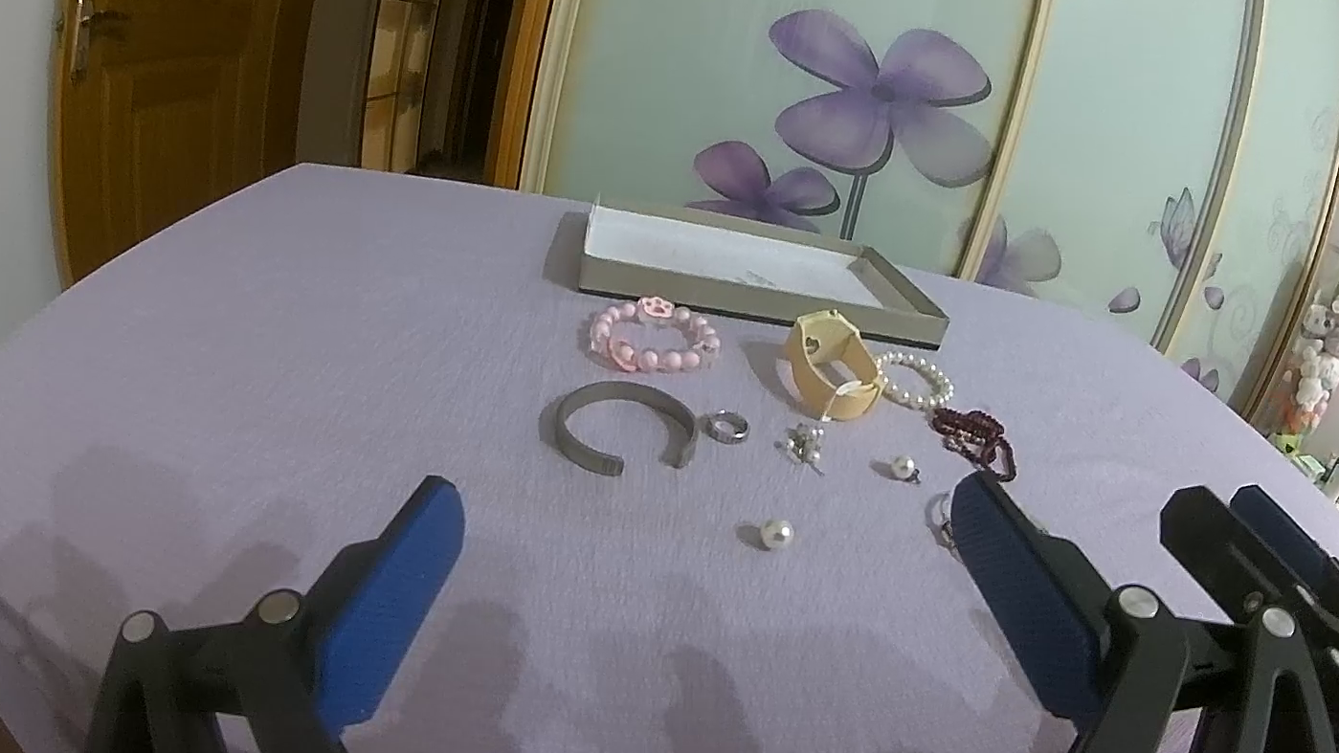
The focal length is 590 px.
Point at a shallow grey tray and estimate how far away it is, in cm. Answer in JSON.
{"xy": [616, 270], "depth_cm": 39.7}
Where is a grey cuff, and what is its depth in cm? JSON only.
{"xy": [616, 426], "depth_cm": 27.4}
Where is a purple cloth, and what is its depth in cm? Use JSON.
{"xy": [282, 364], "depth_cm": 24.0}
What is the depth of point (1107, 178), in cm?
106.5
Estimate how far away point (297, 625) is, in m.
0.057
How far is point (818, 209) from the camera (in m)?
1.003
